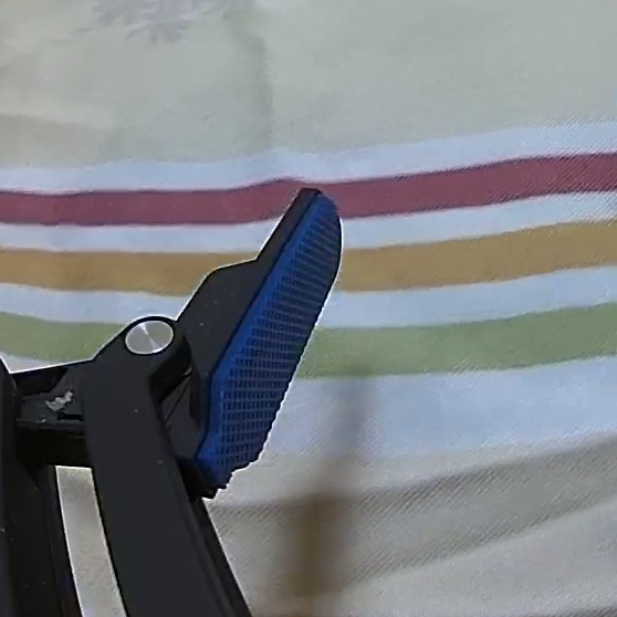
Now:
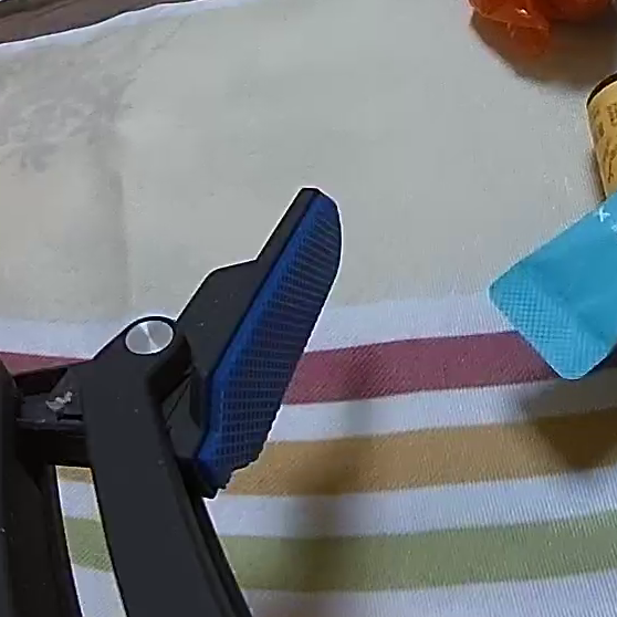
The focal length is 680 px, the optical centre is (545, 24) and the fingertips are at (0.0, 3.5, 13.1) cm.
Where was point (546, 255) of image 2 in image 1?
out of view
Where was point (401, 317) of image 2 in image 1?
[523, 140]
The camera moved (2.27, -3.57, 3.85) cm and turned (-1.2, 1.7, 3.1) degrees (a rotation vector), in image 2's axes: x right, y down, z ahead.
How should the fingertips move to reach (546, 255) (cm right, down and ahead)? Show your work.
In image 1: out of view, so can't triangulate
Estimated depth: about 11.4 cm
Right of the camera = (x - centre x) * depth / focal length = (546 - 545) * 11.4 / 680 = 0.0 cm
Down from the camera = (y - centre y) * depth / focal length = (255 - 24) * 11.4 / 680 = 3.9 cm
From the fingertips = (right, down, depth) - fingertips = (0.0, 3.9, 11.4) - (0.0, 3.5, 13.1) = (0.0, 0.4, -1.7) cm
Between the fingers? yes
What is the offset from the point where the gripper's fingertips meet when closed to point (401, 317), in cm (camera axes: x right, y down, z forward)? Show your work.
In image 1: (523, 140)
Lens distortion: too large to triangulate
Estimated depth: about 13.2 cm
Right of the camera: about -3.0 cm
Down from the camera: about 6.2 cm
From the fingertips = (right, down, depth) - fingertips = (-3.0, 6.2, 13.2) - (0.0, 3.5, 13.1) = (-3.0, 2.7, 0.1) cm
Between the fingers? no
